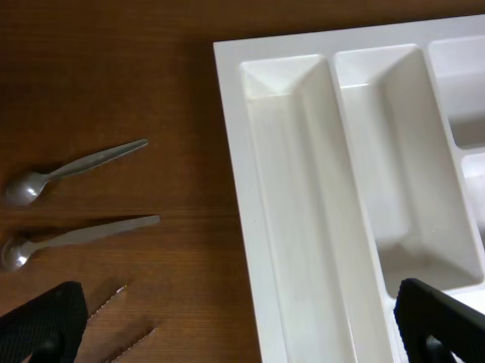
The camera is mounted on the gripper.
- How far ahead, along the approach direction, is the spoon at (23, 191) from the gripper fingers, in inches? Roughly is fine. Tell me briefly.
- About 7 inches along the axis.
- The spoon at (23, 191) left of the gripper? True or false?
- True.
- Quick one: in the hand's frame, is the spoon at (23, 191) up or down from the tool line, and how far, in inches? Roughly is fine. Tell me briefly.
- Shift 2 inches down.
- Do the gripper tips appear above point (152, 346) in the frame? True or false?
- True.
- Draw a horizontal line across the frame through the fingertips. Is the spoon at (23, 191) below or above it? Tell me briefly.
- In the frame, the spoon at (23, 191) is above the fingertips.
